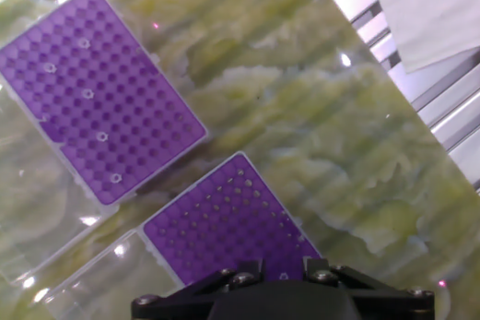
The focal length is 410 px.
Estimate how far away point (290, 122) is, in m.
0.320
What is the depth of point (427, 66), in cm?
33.0
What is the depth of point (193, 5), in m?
0.317
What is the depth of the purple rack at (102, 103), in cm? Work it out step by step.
Physical size ≈ 12.1 cm
Edges: (39, 21), (156, 172)
Apparent size = sqrt((156 - 39)^2 + (172 - 21)^2) = 191 px
Distance = focal length * physical size / apparent size = 410 * 12.1 / 191 = 26.0 cm
